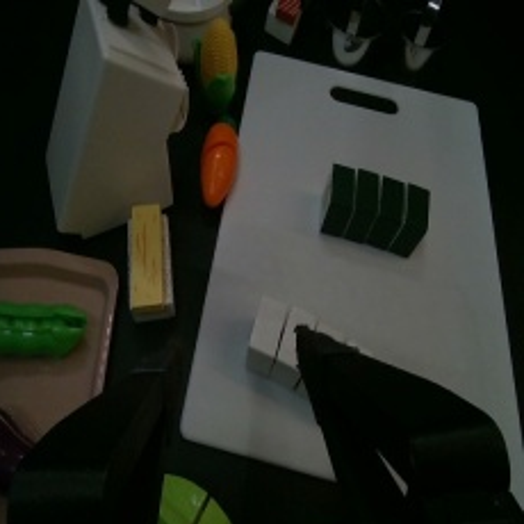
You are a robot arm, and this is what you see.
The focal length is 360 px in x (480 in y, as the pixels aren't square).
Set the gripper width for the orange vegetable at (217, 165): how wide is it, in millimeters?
Close to 34mm.
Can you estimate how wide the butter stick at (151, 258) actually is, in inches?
Around 1.4in, I'd say.
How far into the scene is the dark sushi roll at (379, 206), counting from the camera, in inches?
12.8in or so.
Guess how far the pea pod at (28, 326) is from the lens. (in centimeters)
About 29.6cm.
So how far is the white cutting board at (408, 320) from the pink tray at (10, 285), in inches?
Just about 14.8in.
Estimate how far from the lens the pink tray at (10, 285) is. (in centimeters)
It's 33.3cm away.
